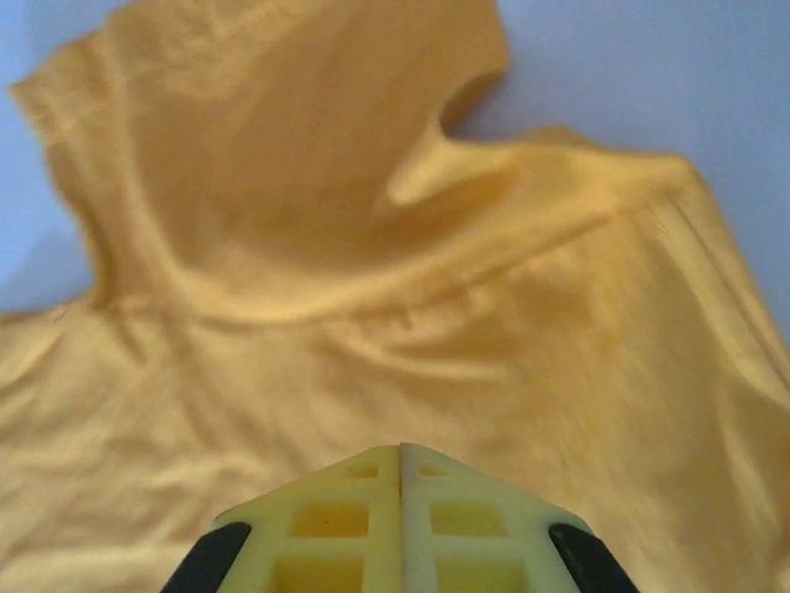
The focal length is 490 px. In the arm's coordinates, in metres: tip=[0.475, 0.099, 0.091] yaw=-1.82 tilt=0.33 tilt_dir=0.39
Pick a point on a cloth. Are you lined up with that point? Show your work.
Cloth: pixel (333, 278)
Where the gripper would land: (442, 353)
Offset right in the image ≈ -0.038 m
Offset up in the image ≈ 0.024 m
Image right, in the arm's axes = (cos(yaw), sin(yaw)) = (cos(-1.82), sin(-1.82)) = (-0.247, -0.969)
Image up, in the arm's axes = (-sin(yaw), cos(yaw)) = (0.969, -0.247)
Move = offset right * image right + offset up * image up = -0.038 * (-0.247, -0.969) + 0.024 * (0.969, -0.247) = (0.033, 0.031) m
New position = tip + move = (0.475, 0.099) + (0.033, 0.031) = (0.508, 0.130) m
Distance to move = sqrt(0.033^2 + 0.031^2) = 0.045 m
Lined up (within 0.02 m)? 0.045 >= 0.02, so no
